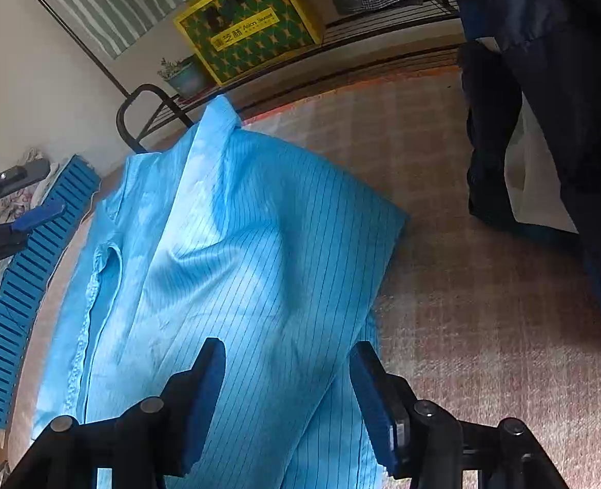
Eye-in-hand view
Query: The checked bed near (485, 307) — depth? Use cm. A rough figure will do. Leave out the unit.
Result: 15
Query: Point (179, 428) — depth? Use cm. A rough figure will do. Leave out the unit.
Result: 7
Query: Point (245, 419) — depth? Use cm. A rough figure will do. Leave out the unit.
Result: 16
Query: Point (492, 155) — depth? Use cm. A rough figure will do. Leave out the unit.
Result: 14
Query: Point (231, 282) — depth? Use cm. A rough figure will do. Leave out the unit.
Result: 22
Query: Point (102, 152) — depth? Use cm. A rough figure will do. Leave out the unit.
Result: 168
